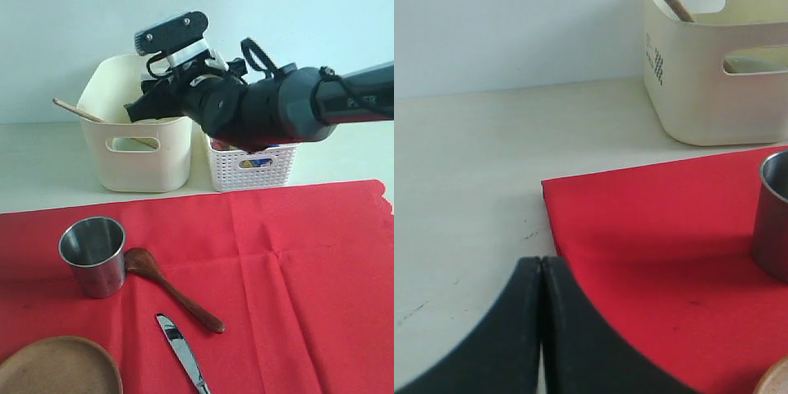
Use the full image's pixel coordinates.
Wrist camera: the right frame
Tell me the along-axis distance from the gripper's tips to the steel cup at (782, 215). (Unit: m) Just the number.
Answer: 0.146
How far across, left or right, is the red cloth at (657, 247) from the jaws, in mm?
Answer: 97 to the right
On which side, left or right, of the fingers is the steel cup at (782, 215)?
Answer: right
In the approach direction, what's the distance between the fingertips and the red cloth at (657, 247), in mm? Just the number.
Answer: 196
